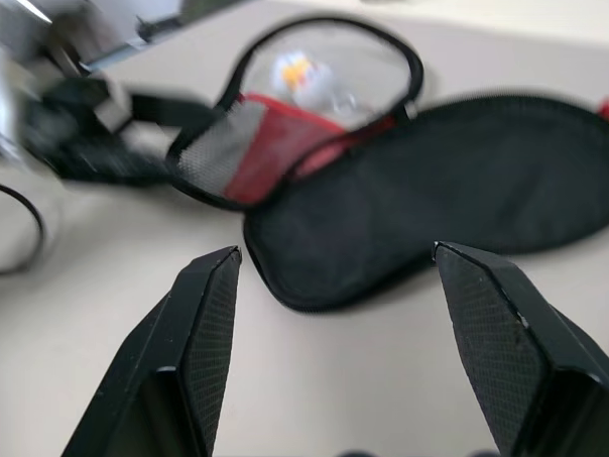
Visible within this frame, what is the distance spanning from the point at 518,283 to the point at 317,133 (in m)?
0.266

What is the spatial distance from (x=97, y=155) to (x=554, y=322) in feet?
0.719

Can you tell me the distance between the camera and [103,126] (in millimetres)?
239

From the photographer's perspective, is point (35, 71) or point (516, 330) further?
point (35, 71)

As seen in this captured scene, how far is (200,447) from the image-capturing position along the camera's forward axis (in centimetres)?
6.7

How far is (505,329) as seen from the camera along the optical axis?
7.1 cm

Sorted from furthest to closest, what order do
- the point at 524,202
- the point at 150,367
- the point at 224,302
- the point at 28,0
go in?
the point at 524,202, the point at 28,0, the point at 224,302, the point at 150,367

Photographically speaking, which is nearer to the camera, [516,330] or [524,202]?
[516,330]

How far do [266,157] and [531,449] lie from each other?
0.267 metres

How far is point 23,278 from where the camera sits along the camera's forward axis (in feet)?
0.954

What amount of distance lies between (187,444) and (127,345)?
19 mm

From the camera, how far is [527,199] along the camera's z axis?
10.08 inches

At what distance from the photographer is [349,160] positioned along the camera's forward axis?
1.011 feet

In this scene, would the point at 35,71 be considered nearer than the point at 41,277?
Yes

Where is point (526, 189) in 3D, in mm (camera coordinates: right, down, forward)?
(146, -26, 262)

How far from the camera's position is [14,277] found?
293 millimetres

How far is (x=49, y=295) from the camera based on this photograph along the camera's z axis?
277mm

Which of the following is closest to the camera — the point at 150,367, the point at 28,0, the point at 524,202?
the point at 150,367

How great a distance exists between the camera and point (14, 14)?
0.186 metres

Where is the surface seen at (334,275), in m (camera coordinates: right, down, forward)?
(0.018, 0.029, 0.241)

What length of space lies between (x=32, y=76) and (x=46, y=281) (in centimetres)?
14.9

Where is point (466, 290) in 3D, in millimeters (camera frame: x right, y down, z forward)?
(36, 14, 88)
